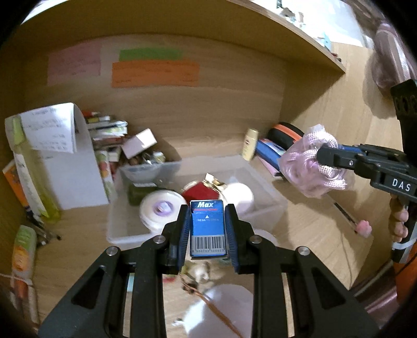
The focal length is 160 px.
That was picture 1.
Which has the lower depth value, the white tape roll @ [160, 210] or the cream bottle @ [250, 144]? That's the white tape roll.
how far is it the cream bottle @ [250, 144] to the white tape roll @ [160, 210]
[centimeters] I get 35.0 centimeters.
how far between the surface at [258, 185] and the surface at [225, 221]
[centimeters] Approximately 19.4 centimeters.
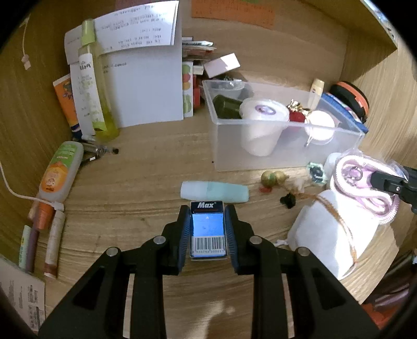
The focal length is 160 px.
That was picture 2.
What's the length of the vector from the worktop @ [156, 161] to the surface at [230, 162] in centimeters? The distance is about 9.8 centimeters.
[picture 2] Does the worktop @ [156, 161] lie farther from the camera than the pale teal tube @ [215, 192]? yes
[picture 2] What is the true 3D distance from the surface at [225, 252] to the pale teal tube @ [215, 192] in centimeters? That's roughly 7.0 centimeters.
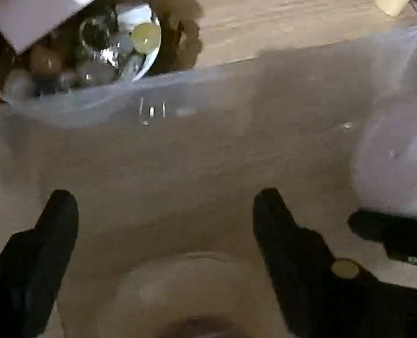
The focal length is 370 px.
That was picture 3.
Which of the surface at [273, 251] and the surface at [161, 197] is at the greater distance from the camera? It would be the surface at [161, 197].
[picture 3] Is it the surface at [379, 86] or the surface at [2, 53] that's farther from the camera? The surface at [379, 86], it's more distant.
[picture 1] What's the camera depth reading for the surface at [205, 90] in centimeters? Looks like 37.7 centimeters.
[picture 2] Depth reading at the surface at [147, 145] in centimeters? It's roughly 23.2 centimeters from the lens.
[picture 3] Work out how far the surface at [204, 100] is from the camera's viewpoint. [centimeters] Roughly 18.1 centimeters.
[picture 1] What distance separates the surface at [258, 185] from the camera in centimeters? Maybe 28.9 centimeters.
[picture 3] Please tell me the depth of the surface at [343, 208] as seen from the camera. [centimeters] Looks like 21.4 centimeters.
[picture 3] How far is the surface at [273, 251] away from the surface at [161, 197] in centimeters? Roughly 11.1 centimeters.
